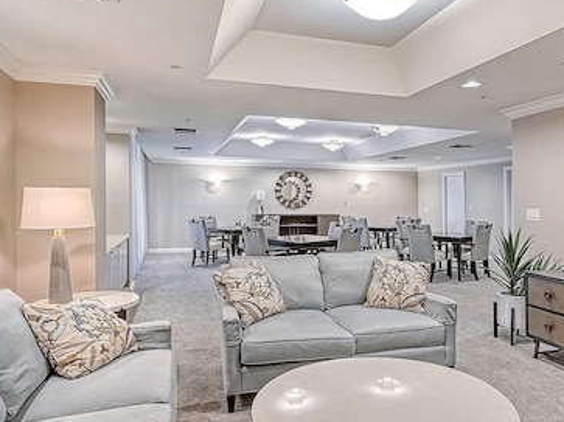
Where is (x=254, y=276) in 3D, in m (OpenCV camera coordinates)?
(-0.19, 0.49, 3.47)

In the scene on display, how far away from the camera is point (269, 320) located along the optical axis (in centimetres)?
333

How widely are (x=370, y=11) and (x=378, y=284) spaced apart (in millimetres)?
2080

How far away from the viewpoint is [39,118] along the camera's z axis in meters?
4.04

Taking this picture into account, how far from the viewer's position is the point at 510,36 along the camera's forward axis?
2899 mm

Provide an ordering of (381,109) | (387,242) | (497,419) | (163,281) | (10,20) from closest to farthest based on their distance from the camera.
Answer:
1. (497,419)
2. (10,20)
3. (381,109)
4. (163,281)
5. (387,242)

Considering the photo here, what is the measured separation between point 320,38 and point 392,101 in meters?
1.05

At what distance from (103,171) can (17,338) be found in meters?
2.63

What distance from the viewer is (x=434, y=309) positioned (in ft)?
11.4

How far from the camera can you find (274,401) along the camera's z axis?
6.52ft

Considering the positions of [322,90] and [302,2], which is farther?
[322,90]

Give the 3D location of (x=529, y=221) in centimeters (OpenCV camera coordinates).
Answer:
(271, 11, 476)

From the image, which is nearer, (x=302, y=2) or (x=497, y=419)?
(x=497, y=419)

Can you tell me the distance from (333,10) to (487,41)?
116 cm

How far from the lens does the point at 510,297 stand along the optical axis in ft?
14.0

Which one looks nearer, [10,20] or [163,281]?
[10,20]

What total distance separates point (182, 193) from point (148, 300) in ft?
19.8

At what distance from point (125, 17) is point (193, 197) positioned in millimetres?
9658

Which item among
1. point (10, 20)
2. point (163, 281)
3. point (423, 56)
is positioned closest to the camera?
point (10, 20)

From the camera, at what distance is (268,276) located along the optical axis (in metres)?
3.55

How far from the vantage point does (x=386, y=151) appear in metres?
9.86

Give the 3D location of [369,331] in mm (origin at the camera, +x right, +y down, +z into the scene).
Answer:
(613, 830, 3156)

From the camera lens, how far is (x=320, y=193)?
13122mm
